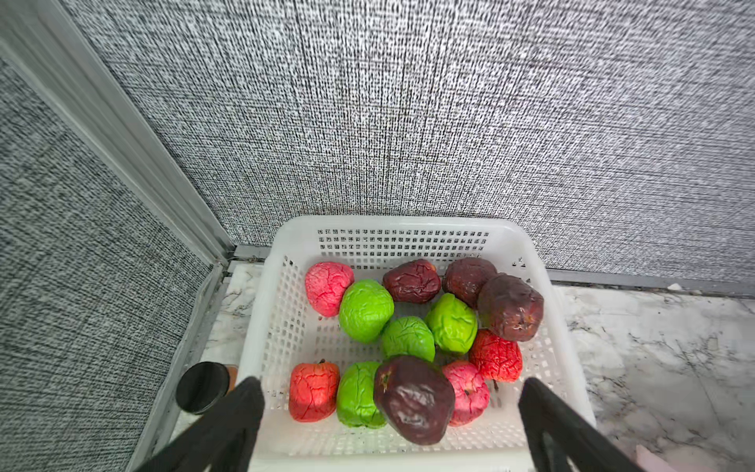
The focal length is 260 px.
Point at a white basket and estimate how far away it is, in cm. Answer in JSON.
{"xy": [292, 336], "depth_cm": 33.5}
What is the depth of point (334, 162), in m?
0.33
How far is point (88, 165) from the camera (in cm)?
27.4
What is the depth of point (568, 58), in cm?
23.5
